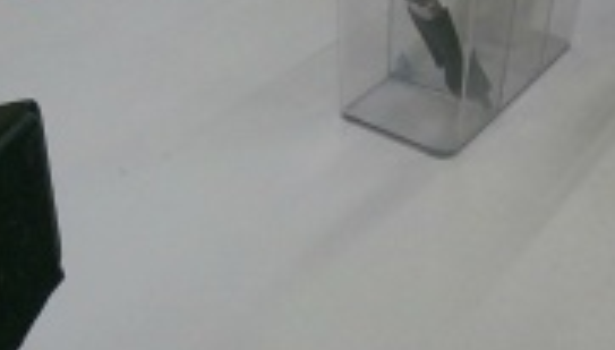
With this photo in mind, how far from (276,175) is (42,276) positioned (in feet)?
0.71

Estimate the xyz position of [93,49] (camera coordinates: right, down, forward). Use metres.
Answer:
(-0.115, -0.068, 0.398)

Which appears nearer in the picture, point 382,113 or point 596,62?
point 382,113

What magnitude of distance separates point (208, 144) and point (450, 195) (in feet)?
0.35

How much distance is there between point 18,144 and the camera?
8.3 cm

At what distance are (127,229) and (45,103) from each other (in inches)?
4.31

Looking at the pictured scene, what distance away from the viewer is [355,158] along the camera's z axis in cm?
31.0

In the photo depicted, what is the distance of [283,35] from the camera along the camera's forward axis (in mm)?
401

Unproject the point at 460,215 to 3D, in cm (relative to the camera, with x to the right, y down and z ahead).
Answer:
(5.8, 1.5, 27.8)

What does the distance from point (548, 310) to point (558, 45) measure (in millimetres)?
165

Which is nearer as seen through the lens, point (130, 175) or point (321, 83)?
point (130, 175)

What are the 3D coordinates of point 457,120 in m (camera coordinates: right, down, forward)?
(0.060, -0.022, 0.294)

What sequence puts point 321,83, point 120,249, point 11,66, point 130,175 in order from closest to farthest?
point 120,249, point 130,175, point 321,83, point 11,66

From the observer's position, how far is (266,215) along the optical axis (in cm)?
28.4

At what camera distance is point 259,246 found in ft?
0.89

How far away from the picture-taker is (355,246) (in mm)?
268

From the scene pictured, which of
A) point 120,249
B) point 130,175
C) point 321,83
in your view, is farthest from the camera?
point 321,83

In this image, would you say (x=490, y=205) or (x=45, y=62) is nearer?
(x=490, y=205)

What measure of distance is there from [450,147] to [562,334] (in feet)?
0.32

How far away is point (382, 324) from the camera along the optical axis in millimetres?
238

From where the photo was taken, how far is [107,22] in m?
0.42

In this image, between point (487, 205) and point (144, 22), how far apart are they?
0.24 m

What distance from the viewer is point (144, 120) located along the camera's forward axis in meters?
0.34
